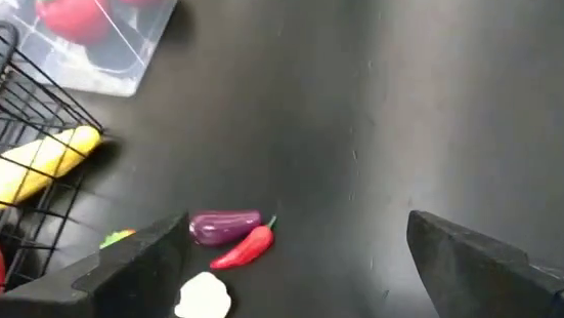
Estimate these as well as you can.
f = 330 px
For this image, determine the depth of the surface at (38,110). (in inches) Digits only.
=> 13.8
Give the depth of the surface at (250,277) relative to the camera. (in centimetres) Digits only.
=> 24.3
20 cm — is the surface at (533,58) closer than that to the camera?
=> no
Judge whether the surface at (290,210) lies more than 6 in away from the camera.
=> yes
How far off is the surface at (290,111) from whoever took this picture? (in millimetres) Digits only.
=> 286
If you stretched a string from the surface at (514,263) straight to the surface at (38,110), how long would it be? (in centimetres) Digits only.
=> 42.8
